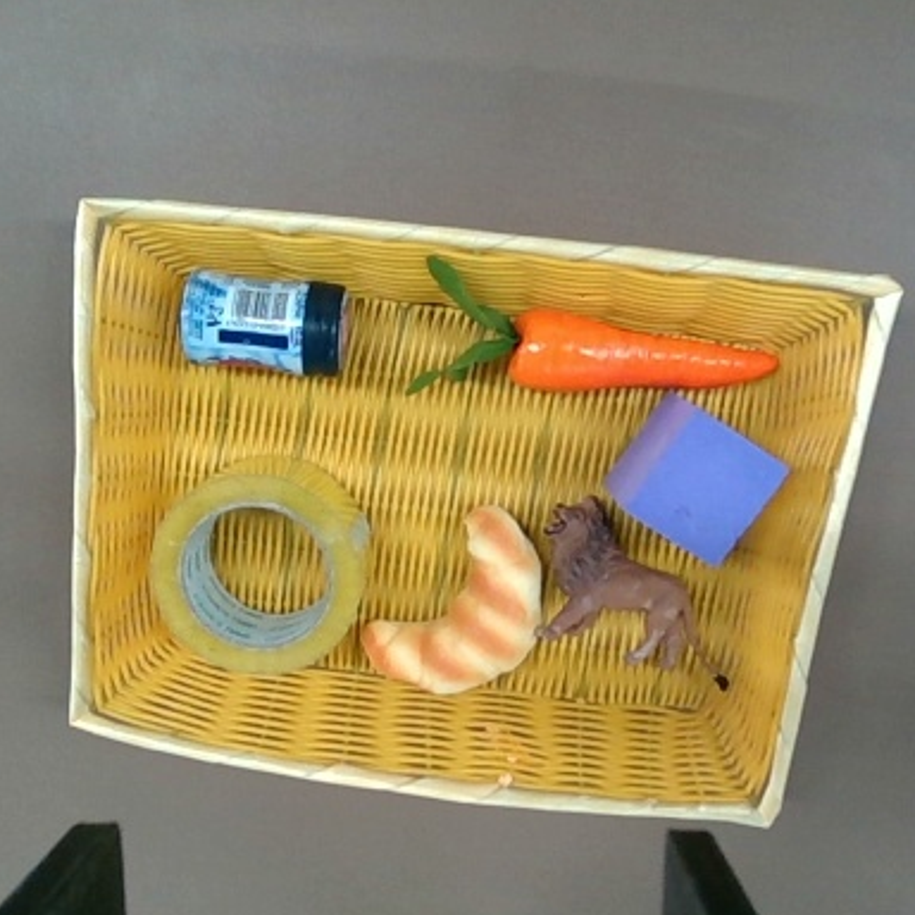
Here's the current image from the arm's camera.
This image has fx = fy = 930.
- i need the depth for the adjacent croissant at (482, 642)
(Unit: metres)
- 0.504 metres
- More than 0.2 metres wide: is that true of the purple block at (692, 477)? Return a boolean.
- False
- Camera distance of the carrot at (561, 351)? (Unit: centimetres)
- 46.5 centimetres
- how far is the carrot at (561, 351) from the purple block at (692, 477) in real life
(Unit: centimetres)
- 9.1 centimetres
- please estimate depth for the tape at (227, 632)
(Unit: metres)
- 0.494 metres
